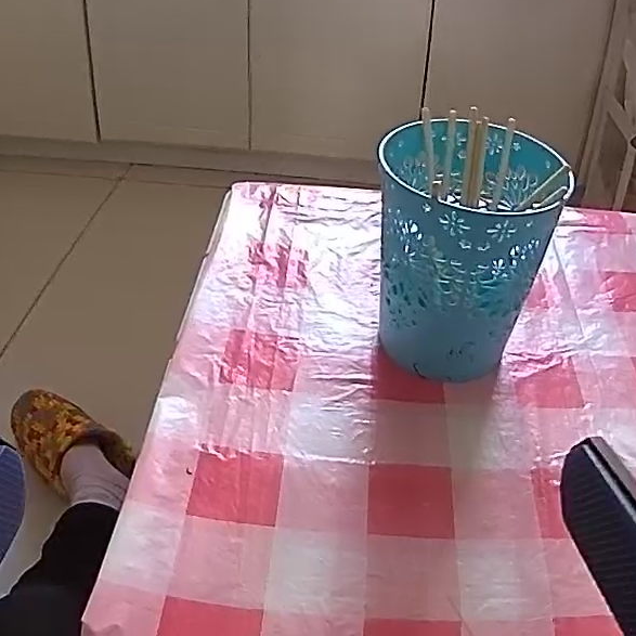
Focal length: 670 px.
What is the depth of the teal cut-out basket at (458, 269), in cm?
44.4
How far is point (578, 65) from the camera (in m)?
1.22
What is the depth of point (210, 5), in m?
1.29
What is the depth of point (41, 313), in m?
1.16
